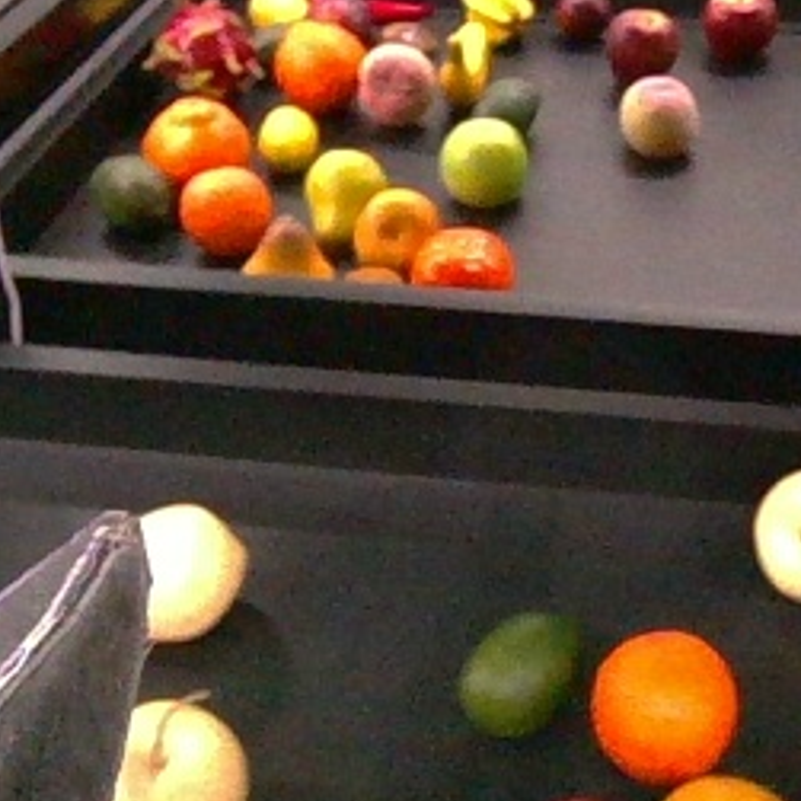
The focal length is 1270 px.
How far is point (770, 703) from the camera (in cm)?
74.3
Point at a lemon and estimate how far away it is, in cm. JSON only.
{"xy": [288, 138], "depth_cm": 127.8}
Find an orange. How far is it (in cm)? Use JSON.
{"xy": [665, 697], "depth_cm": 67.0}
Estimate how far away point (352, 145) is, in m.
1.341
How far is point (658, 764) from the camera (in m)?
0.668
